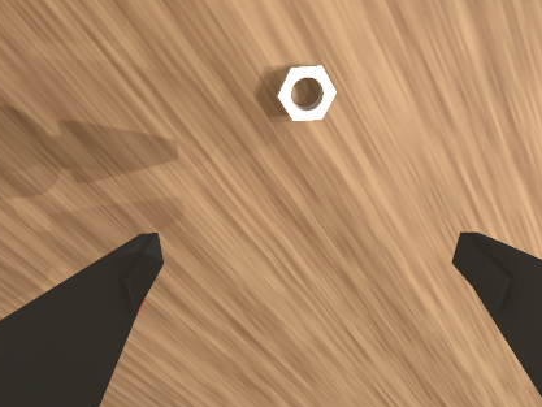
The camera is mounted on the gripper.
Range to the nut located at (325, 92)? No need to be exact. ~7 inches.
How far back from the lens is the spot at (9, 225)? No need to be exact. ~10 inches.
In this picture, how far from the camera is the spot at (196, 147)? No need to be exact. ~9 inches.
